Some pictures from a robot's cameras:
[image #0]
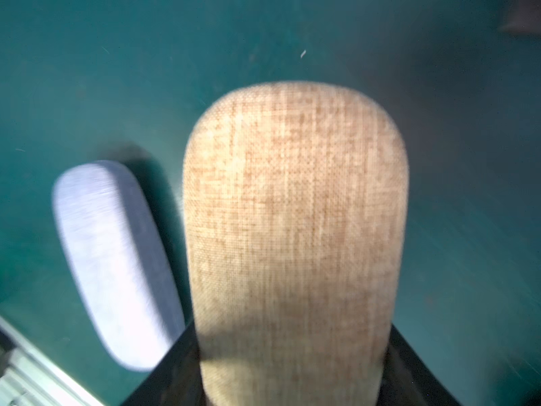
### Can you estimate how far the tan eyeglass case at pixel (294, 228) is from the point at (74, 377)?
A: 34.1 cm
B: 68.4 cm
A: 34.1 cm

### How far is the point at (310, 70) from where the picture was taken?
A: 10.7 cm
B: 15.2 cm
B: 15.2 cm

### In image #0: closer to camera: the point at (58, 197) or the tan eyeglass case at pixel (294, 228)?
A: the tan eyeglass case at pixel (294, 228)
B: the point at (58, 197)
A: the tan eyeglass case at pixel (294, 228)

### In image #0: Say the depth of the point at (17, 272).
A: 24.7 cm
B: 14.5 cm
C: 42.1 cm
A: 24.7 cm

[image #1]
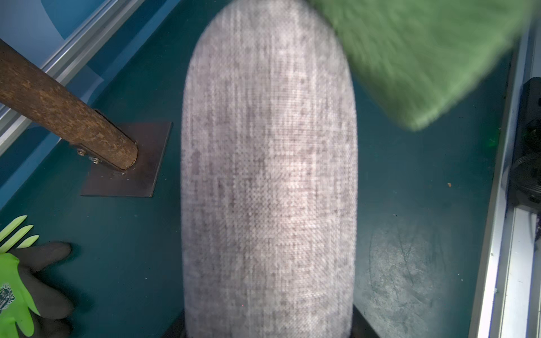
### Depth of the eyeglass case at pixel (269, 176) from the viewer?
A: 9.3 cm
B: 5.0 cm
B: 5.0 cm

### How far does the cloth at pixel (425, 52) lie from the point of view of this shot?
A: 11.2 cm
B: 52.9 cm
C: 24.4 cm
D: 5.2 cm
D: 5.2 cm

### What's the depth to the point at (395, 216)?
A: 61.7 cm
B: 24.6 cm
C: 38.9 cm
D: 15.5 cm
B: 24.6 cm

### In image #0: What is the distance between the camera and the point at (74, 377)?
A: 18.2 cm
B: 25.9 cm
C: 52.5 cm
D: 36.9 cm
B: 25.9 cm

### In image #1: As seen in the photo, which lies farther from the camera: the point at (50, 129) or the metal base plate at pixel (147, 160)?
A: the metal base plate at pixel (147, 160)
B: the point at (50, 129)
A: the metal base plate at pixel (147, 160)

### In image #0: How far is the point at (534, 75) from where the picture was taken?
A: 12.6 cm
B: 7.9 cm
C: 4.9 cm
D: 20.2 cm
A: 12.6 cm

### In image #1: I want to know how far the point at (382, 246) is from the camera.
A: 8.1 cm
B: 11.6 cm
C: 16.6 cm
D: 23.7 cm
D: 23.7 cm

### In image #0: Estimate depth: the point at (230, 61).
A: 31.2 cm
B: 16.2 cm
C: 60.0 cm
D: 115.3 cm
B: 16.2 cm

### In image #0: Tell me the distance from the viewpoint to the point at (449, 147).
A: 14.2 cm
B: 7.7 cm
A: 14.2 cm

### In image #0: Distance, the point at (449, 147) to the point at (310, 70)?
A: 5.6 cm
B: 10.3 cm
B: 10.3 cm

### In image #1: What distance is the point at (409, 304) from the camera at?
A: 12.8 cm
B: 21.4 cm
B: 21.4 cm

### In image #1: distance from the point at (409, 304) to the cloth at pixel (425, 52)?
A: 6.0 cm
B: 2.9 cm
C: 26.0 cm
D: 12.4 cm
C: 26.0 cm

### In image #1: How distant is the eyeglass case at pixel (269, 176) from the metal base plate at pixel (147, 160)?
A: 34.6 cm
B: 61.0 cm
A: 34.6 cm

